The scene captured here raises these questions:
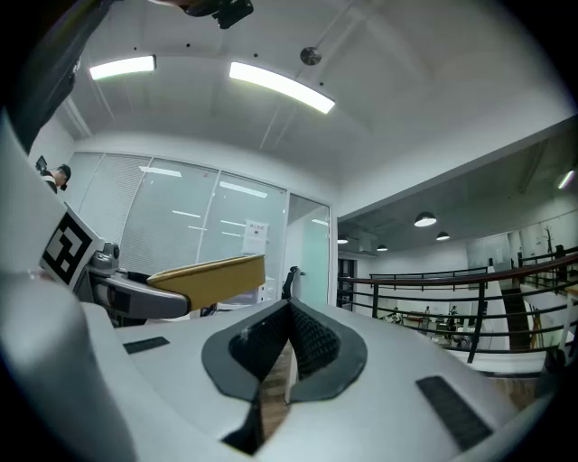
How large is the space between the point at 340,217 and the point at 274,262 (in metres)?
1.542

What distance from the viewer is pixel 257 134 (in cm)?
218.0

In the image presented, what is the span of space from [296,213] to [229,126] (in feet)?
6.536

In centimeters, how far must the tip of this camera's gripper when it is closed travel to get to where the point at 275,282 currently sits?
93.8

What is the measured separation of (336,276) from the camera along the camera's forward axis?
7.503ft

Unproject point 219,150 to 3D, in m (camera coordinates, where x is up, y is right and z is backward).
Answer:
(1.299, -1.114, -1.834)

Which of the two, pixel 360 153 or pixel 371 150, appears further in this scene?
pixel 360 153

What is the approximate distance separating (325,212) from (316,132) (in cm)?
159.4

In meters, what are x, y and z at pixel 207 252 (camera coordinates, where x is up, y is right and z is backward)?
(-0.247, -1.012, -1.529)

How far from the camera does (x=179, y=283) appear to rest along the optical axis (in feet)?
0.376

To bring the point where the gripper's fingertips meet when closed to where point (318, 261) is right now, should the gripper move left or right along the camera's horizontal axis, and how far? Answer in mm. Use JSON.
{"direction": "right", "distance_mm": 551}

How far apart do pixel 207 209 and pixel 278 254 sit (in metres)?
1.148

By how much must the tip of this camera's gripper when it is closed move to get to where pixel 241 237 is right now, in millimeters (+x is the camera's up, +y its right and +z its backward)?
(-21, -626, -1644)

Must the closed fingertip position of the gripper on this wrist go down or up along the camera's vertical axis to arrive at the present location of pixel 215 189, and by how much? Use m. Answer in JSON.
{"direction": "up", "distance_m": 0.638}

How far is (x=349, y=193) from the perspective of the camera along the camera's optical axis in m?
2.397

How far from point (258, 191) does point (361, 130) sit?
220.3 centimetres

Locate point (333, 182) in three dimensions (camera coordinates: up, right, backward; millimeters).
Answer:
(1060, 945, -2752)

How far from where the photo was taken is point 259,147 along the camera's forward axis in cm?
214.9

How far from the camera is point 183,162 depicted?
1557 mm

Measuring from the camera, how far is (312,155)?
2.655 meters

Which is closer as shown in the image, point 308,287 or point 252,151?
point 252,151

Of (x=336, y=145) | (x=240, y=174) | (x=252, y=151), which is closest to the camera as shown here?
(x=240, y=174)

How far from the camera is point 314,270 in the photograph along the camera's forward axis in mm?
2599

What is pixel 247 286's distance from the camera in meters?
0.172

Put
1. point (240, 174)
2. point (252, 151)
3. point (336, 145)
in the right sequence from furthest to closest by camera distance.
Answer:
1. point (336, 145)
2. point (252, 151)
3. point (240, 174)

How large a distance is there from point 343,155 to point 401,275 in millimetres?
5895
